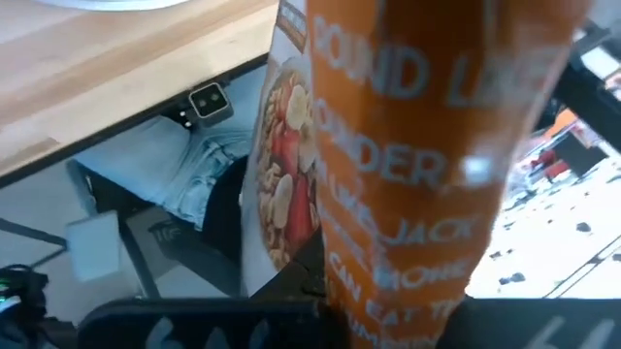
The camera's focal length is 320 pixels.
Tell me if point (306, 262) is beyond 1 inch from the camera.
yes
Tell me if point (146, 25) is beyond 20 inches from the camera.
no
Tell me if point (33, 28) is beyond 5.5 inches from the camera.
yes
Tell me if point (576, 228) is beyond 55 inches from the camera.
yes
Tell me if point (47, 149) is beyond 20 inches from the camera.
no
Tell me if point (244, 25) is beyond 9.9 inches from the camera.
yes
